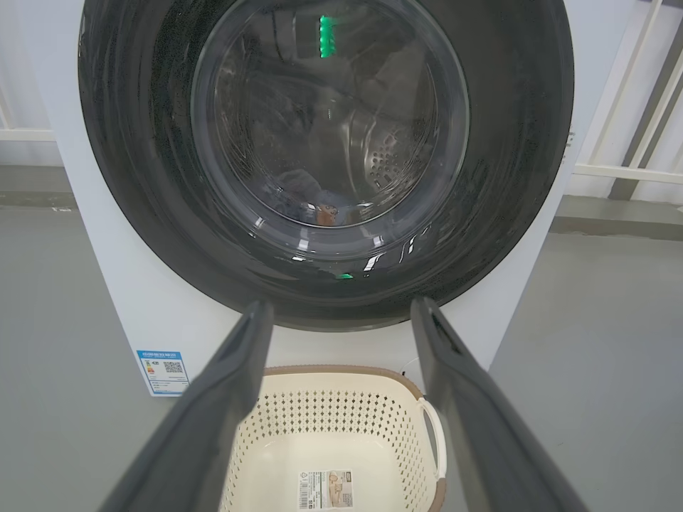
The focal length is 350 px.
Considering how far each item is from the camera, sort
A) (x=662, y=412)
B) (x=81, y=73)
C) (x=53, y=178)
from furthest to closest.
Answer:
(x=53, y=178) > (x=662, y=412) > (x=81, y=73)

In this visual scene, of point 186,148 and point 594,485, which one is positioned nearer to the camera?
point 186,148

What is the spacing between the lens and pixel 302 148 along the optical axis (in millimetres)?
393

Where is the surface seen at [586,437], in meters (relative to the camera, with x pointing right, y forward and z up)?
(0.410, 0.566, -0.306)

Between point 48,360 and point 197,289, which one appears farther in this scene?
point 48,360

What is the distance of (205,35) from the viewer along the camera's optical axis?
30.5cm

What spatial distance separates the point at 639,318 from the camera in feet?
2.711

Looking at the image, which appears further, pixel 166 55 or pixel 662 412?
pixel 662 412

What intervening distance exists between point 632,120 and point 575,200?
1.093 ft

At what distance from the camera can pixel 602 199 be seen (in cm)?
132.2

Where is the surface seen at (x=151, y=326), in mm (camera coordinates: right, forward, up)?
(-270, 497, -100)

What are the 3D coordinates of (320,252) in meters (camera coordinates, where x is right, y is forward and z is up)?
(-0.027, 0.439, 0.004)

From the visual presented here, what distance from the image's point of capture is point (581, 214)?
4.049 ft

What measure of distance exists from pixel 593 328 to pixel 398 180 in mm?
701

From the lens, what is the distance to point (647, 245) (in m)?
1.152

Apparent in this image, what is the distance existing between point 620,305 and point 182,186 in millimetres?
1043

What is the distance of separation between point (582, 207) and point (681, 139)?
1.285 feet

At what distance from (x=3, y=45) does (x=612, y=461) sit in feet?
5.094

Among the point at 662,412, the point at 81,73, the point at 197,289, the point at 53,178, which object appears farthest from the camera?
the point at 53,178

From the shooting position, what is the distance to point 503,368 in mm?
683

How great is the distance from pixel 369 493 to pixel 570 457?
0.328m

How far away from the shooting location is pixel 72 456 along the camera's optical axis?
514 mm

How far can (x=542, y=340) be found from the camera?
2.470 ft
